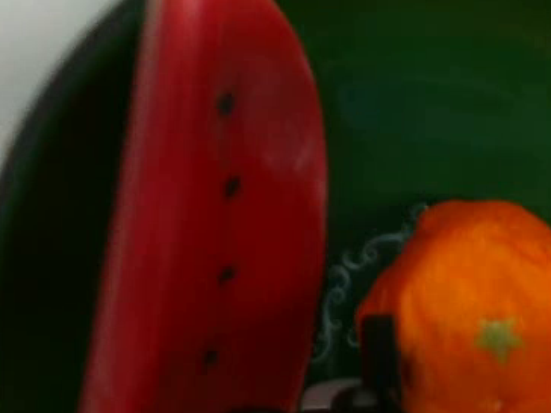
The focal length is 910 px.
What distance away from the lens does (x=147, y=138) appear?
6.90 inches

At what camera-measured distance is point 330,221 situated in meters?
0.242

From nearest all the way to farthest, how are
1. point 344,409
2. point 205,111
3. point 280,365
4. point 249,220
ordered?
point 344,409 → point 205,111 → point 249,220 → point 280,365

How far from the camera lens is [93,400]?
0.186 meters

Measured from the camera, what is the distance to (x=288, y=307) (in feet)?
0.730

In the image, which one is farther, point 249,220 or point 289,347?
point 289,347

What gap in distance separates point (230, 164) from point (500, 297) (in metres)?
0.062

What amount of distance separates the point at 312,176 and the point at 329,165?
0.074ft

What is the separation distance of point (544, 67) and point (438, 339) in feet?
0.272

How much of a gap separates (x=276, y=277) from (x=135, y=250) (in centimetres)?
4.6

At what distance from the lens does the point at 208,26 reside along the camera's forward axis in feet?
0.565

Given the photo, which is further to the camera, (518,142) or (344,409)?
(518,142)

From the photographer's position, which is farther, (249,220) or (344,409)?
(249,220)

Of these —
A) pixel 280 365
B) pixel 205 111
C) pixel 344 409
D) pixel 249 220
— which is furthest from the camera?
pixel 280 365

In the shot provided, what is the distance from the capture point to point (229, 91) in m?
0.181

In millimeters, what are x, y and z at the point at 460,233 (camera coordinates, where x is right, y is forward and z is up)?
(40, 194, -6)

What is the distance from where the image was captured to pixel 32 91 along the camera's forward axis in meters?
0.254

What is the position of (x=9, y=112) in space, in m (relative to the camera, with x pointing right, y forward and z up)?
(-0.071, 0.255, 0.025)

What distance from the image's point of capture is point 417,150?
237 mm

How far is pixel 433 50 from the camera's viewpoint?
23.2 cm

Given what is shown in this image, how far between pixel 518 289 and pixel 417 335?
0.90 inches

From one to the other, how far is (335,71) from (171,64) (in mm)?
74

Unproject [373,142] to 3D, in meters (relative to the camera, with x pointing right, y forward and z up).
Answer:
(0.025, 0.238, 0.017)
